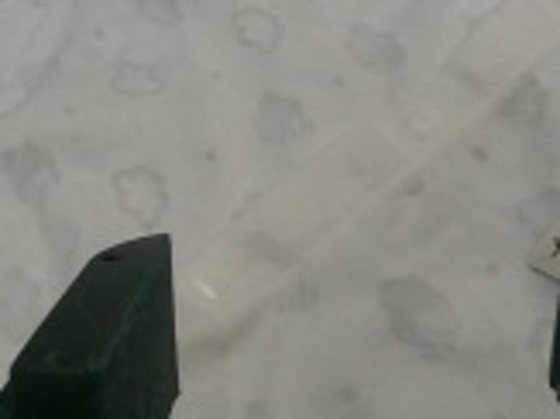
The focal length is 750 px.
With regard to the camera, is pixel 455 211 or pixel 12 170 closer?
pixel 455 211

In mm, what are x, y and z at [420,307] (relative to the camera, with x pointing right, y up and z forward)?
(31, -22, 163)

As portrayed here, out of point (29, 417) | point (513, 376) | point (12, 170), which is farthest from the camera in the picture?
point (12, 170)

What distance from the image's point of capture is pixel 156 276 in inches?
3.69

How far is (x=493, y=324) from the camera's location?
0.159 meters

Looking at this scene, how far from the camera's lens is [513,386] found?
0.151 meters

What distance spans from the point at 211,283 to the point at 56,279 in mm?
36

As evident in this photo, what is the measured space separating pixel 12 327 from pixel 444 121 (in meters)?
0.116

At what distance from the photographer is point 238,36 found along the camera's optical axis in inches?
8.53

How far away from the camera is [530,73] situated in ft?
0.646

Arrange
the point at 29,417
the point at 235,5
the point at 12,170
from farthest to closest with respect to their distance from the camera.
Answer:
1. the point at 235,5
2. the point at 12,170
3. the point at 29,417

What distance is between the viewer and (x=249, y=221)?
0.592ft

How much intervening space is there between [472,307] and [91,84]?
12.1cm

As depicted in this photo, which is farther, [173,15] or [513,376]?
[173,15]

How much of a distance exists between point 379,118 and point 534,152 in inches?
1.56

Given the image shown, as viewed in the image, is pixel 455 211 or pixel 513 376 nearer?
pixel 513 376

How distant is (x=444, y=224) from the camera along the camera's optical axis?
0.572ft

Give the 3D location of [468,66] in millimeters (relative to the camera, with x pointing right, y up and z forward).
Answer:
(51, 38, 201)

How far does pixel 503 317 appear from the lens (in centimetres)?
16.0

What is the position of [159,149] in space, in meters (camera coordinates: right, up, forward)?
(-0.031, 0.015, 0.193)

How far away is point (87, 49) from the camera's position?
22.0 cm

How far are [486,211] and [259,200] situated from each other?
5.4 cm

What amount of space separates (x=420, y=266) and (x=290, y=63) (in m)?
0.072
